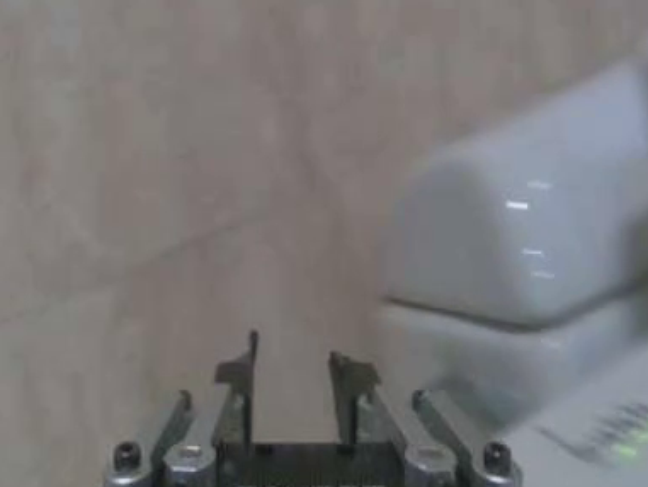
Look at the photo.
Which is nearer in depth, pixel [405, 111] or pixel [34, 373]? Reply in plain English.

Of pixel [405, 111] and pixel [34, 373], the camera is closer to pixel [34, 373].

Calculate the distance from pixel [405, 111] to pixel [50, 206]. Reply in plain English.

The actual distance between pixel [405, 111] and pixel [50, 206] is close to 25.2 centimetres.

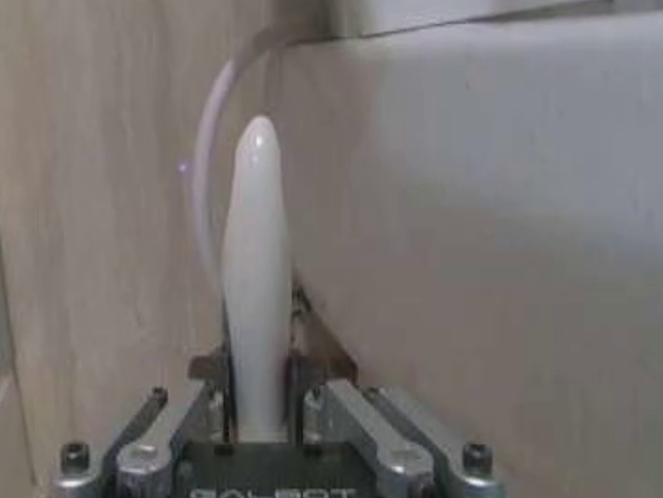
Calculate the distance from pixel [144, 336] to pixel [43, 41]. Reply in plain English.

The actual distance between pixel [144, 336] and pixel [43, 41] is close to 30.9 centimetres.

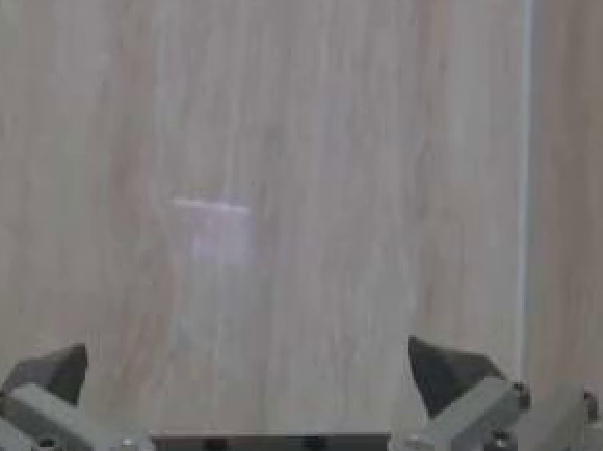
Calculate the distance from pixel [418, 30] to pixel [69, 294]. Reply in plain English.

The actual distance between pixel [418, 30] and pixel [69, 294] is close to 28.3 centimetres.

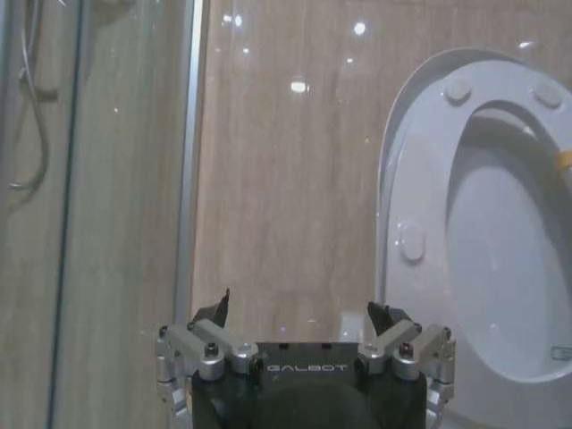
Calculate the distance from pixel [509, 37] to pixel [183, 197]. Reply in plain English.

The actual distance between pixel [509, 37] and pixel [183, 197] is close to 90.8 centimetres.

